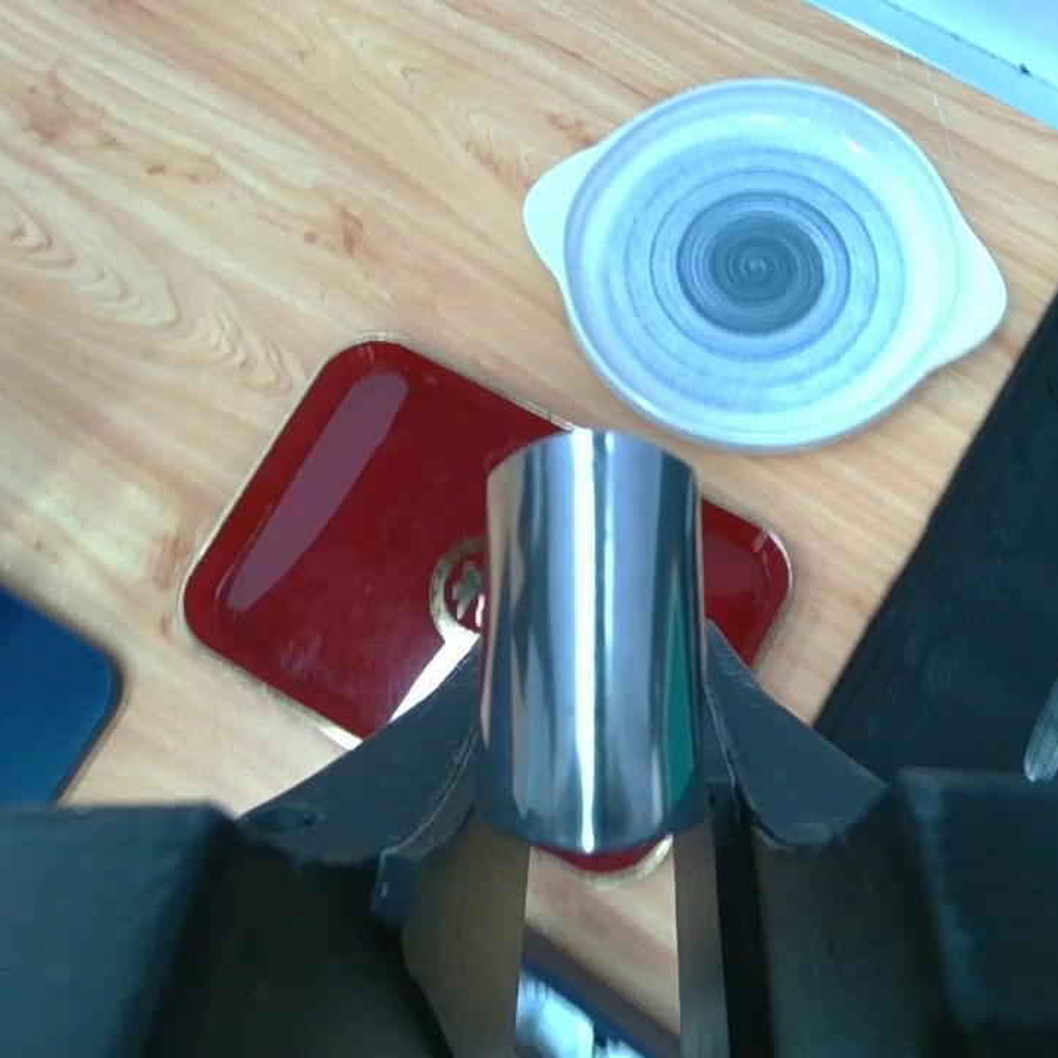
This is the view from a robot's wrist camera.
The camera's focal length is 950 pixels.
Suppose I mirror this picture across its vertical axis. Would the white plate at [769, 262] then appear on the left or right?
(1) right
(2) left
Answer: (2)
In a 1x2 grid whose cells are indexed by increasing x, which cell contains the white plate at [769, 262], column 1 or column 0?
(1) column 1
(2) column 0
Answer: (1)
